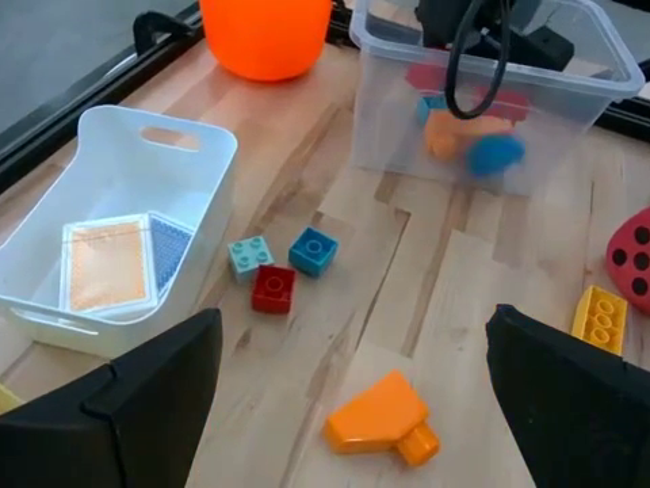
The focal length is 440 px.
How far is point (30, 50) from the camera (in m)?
2.09
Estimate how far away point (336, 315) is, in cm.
36.9
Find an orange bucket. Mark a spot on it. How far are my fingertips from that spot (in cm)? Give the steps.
Where the fingertips would meet: at (353, 324), depth ≈ 11.0 cm
Orange bucket: at (264, 33), depth ≈ 49.7 cm
Forward = object depth - fingertip depth = 49.7 - 11.0 = 38.7 cm
Right of the fingertips ≈ -6.5 cm
Down from the fingertips ≈ -26.4 cm
Total distance = √(forward² + right² + down²) = √(38.7² + (-6.5)² + (-26.4)²) = 47.3 cm
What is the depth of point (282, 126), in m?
0.52
